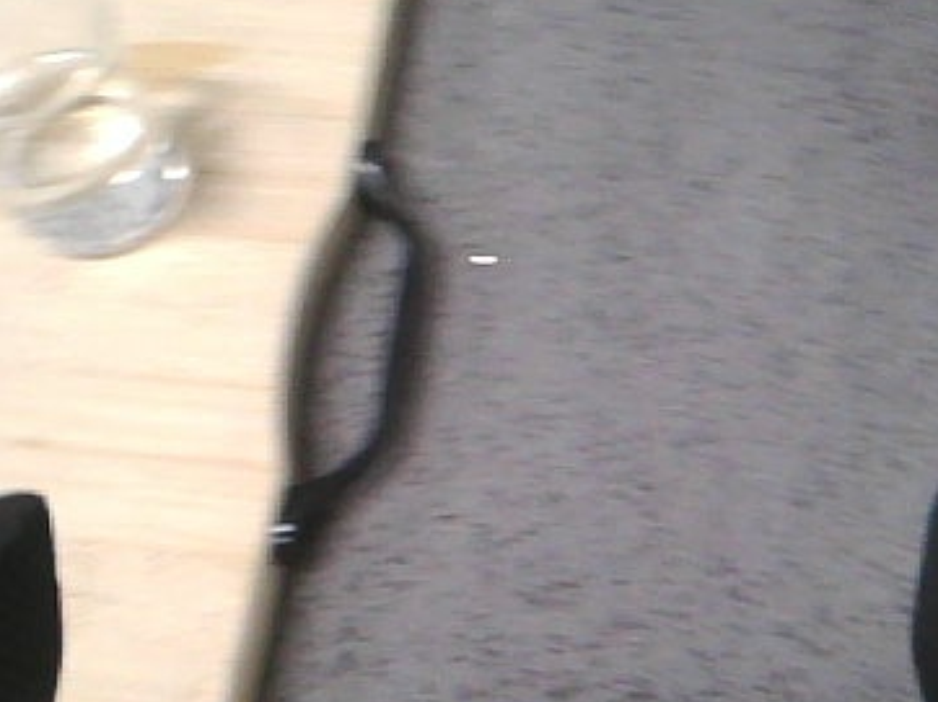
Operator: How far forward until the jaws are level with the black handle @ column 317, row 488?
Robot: 0.149 metres
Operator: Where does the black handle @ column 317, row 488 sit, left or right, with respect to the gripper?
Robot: left
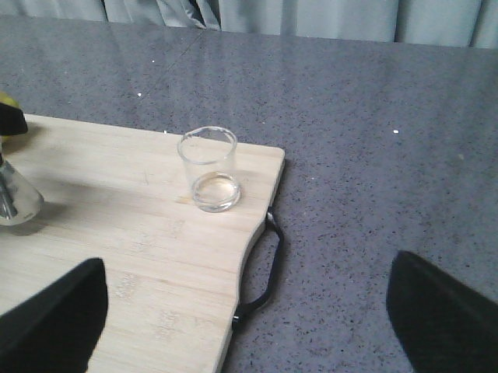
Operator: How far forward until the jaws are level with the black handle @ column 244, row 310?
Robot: 0.122 metres
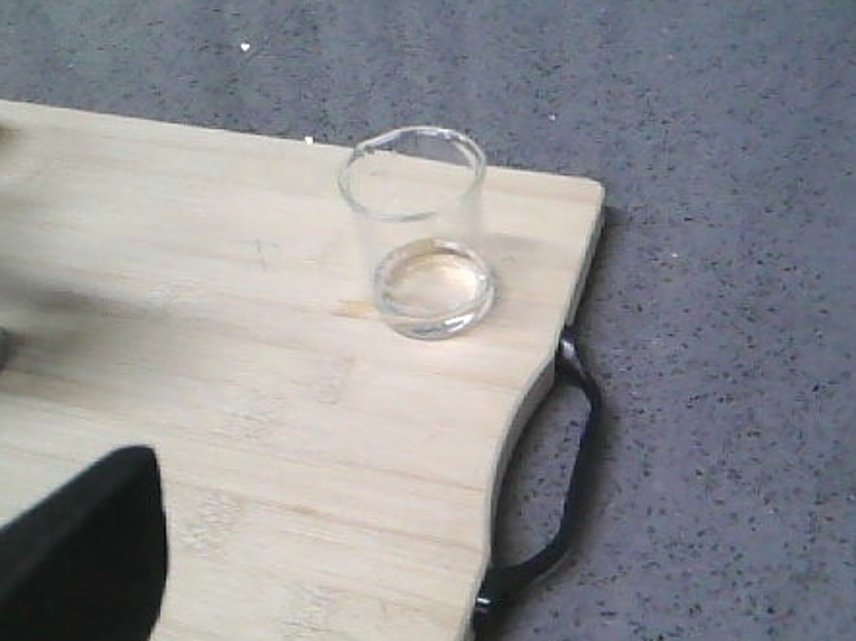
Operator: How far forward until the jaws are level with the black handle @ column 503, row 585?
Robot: 0.120 metres
